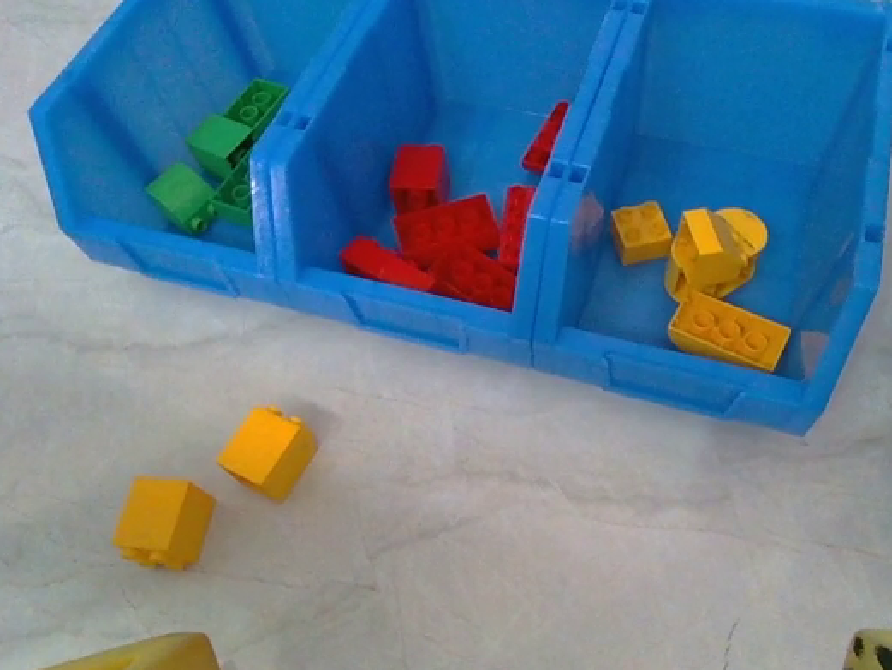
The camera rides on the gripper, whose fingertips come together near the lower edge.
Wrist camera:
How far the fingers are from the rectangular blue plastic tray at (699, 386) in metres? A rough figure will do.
0.28 m

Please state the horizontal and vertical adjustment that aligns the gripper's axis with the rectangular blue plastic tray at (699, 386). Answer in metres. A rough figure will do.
right by 0.09 m; down by 0.07 m

